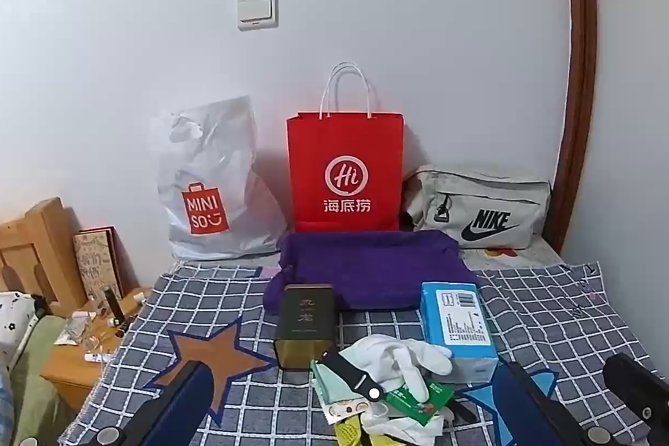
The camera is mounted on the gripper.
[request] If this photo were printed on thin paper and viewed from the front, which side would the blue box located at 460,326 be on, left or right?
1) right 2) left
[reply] 1
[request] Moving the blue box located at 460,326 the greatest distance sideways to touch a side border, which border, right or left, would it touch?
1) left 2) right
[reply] 1
